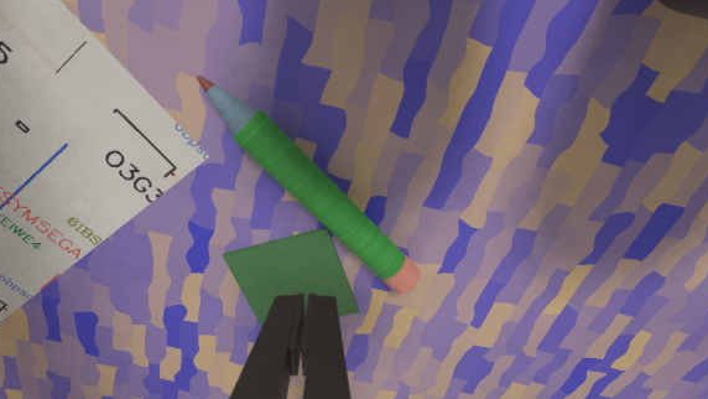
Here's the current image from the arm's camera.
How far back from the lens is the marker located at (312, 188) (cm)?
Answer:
15.1 centimeters
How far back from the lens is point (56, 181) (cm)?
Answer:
16.6 centimeters
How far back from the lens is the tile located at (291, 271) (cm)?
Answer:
18.6 centimeters
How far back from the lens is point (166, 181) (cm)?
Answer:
16.6 centimeters
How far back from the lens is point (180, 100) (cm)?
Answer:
15.0 centimeters
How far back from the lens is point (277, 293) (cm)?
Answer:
19.2 centimeters
